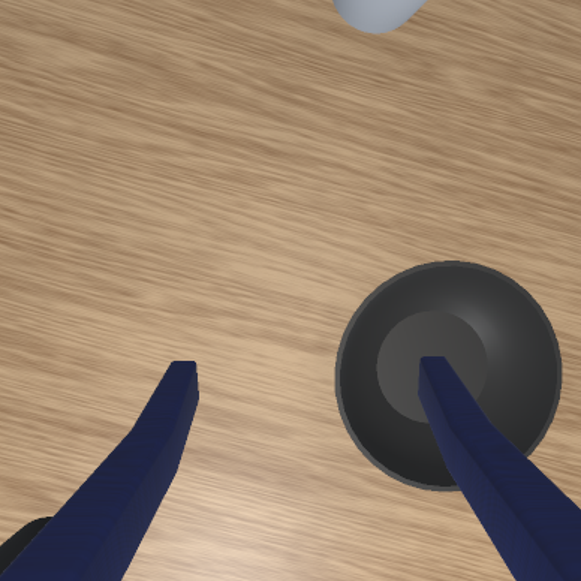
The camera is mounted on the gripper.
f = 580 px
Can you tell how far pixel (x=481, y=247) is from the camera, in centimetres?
Pixel (x=481, y=247) sits about 35.0 cm away.
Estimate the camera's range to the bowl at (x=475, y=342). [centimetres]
Depth: 34.8 cm.
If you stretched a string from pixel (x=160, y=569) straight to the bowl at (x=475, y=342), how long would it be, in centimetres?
I get 23.2 cm.
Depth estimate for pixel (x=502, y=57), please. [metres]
I'd say 0.346 m.
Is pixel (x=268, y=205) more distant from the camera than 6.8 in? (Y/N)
Y
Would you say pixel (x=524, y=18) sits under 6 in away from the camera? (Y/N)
N
